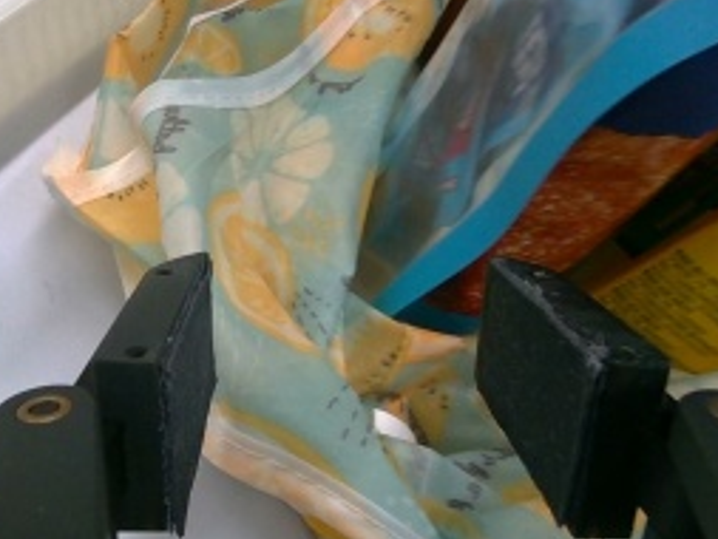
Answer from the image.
Query: Distance from the cloth at (279,222) to point (180,452), in inches?
Result: 3.2 inches
Query: Which is nearer in depth, point (296,231) or point (180,452)?
Result: Point (180,452)
Query: How do the cloth at (279,222) and point (503,268) compare, which is closer to the camera?
Result: Point (503,268)
Query: Which one is closer up, point (563,509) or point (49,336)?
Result: Point (563,509)
Query: What's the z-distance of point (586,438) from the camera, in inches?
Result: 3.1 inches
Query: Need depth of point (157,219) from the camera. (in inches)
Result: 6.0 inches
